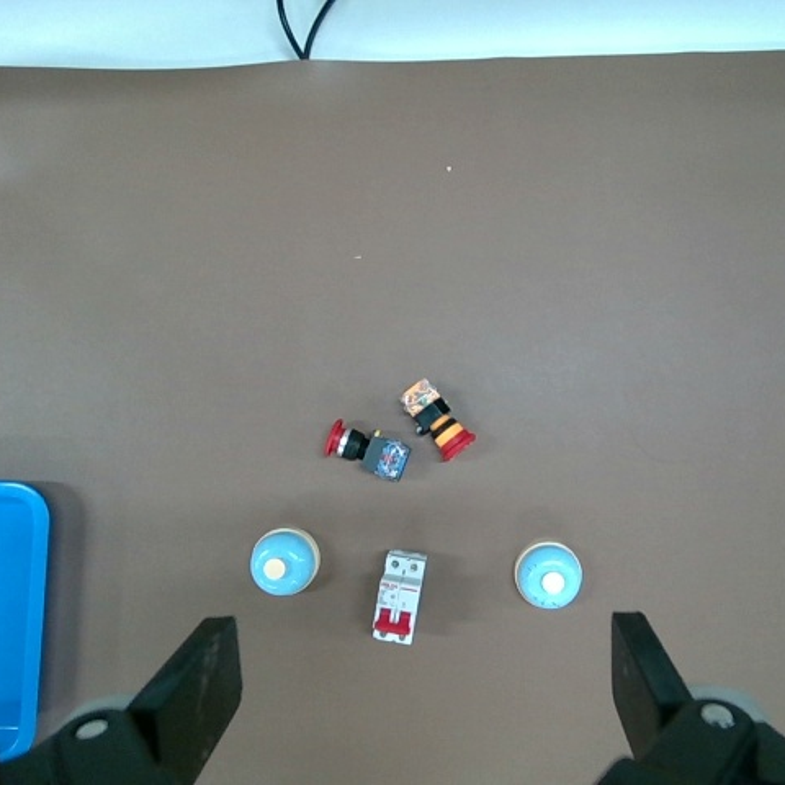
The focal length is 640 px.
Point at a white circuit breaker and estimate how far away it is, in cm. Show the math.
Pixel: (403, 573)
Edges: (390, 642), (406, 552)
Size in the image = √((406 - 390)² + (642 - 552)²) = 91 px
Actual size ≈ 7.9 cm
Depth = focal length · actual size / size in the image = 640 · 7.9 / 91 = 55.6 cm
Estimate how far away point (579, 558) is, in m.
0.62
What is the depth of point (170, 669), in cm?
12.4
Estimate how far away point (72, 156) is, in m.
0.64
